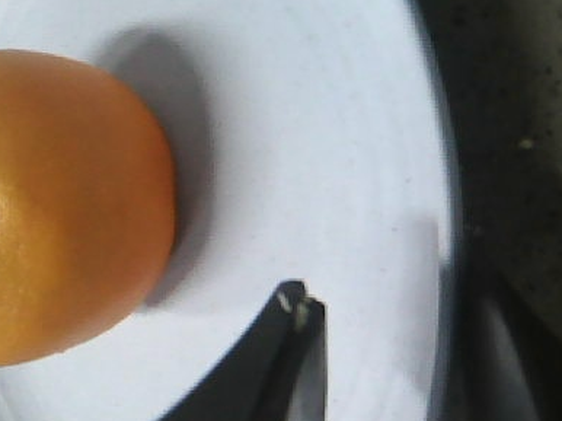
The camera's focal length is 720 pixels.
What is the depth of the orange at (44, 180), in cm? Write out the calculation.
Real size ≈ 6.5 cm
Edges: (44, 54), (44, 354)
Size in the image = 354 - 54 = 300 px
Distance = focal length * real size / size in the image = 720 * 6.5 / 300 = 15.6 cm
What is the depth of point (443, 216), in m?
0.113
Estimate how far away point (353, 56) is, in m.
0.148
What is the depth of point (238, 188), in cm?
17.2
